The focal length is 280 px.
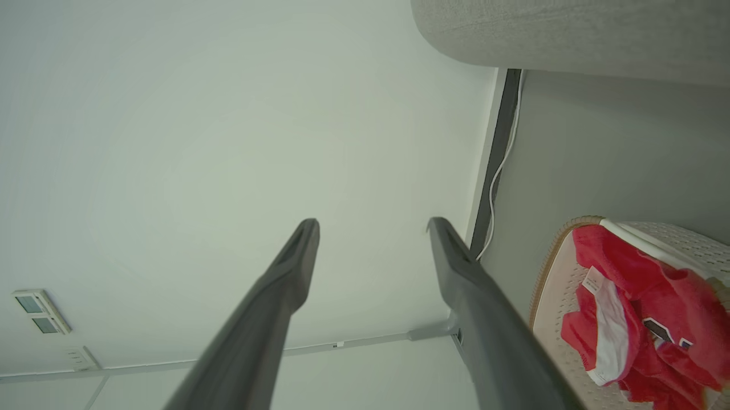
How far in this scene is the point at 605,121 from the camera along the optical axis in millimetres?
429

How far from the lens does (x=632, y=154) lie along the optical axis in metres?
0.393

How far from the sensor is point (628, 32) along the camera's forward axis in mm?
136

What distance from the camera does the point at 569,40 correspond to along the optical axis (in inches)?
6.85

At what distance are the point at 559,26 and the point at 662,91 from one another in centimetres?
31.7

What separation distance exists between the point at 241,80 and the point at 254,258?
42.2 cm

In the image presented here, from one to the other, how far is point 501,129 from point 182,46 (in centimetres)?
66.8

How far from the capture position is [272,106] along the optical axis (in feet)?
1.861

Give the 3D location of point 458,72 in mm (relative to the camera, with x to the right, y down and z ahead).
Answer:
(195, -273, 592)

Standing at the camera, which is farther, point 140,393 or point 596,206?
point 140,393

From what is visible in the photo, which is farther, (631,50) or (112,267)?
(112,267)

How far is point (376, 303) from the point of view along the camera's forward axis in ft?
2.813

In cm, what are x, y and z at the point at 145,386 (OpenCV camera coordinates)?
(-62.7, 52.7, 77.3)

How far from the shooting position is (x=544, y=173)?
564mm

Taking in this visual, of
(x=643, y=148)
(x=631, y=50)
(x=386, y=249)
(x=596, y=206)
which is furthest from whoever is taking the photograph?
(x=386, y=249)

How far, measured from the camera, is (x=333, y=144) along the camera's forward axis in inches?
24.61

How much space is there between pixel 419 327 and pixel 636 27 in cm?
93.8
